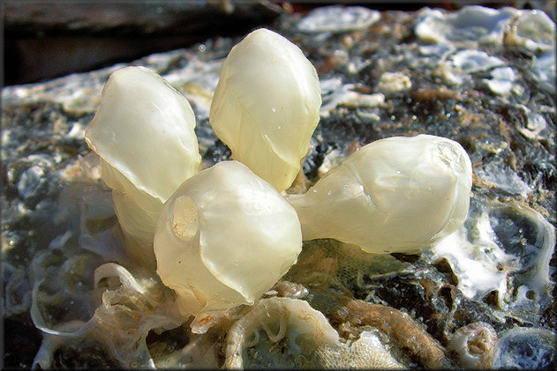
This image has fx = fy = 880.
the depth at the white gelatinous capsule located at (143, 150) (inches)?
Approx. 2.4 in.
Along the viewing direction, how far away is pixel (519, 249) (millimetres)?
Approx. 70 mm.
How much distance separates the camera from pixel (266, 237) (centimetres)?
Approx. 5.6 cm.
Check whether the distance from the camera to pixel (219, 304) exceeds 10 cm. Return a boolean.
False
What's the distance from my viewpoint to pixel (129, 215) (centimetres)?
Approx. 6.7 cm.
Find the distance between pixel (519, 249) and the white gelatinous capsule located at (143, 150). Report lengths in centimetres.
Approx. 3.1 cm.
